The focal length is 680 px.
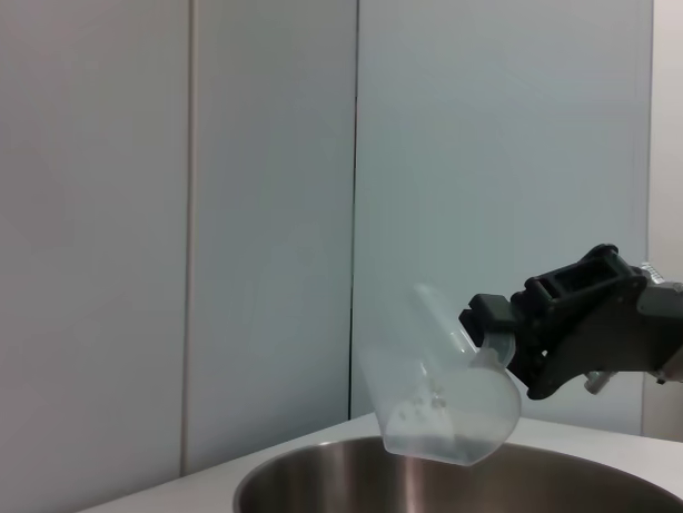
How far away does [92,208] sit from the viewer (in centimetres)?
53.3

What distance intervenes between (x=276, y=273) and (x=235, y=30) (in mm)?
266

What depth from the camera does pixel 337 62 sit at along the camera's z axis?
0.91 meters

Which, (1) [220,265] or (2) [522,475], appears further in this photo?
(1) [220,265]

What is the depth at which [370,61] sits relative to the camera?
3.144 ft

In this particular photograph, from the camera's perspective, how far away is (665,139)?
89.47 inches

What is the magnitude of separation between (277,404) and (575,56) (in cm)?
55.0

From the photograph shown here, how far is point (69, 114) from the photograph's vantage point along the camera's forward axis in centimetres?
51.1

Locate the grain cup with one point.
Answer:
(434, 396)

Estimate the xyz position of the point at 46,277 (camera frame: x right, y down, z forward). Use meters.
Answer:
(-0.217, 0.016, 0.500)

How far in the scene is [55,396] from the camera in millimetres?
514

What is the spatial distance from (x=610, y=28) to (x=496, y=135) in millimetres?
176

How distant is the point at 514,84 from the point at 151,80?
0.48 meters

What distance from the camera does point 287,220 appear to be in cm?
80.1

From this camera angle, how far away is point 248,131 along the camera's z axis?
718 mm

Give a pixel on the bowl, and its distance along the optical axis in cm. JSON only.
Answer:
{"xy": [325, 471], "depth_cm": 39.2}

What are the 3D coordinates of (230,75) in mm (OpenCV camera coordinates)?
(-111, -183, 685)

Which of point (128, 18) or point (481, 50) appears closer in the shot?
point (128, 18)

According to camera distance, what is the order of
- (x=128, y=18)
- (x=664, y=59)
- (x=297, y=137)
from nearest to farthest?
(x=128, y=18) → (x=297, y=137) → (x=664, y=59)
